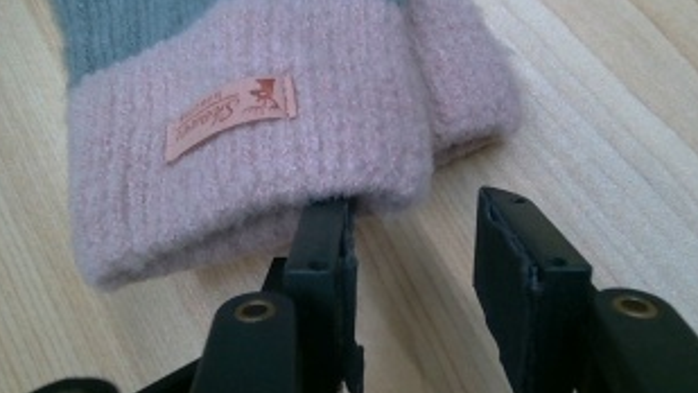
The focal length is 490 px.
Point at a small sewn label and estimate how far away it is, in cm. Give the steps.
Location: (254, 98)
Opposite edges: (168, 133), (292, 89)
Apparent size = √((292 - 168)² + (133 - 89)²) = 132 px
Real size ≈ 3.1 cm
Distance from the camera = focal length × real size / apparent size = 490 × 3.1 / 132 = 11.5 cm
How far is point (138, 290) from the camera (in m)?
0.133
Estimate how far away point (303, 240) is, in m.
0.079
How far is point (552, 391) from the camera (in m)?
0.074
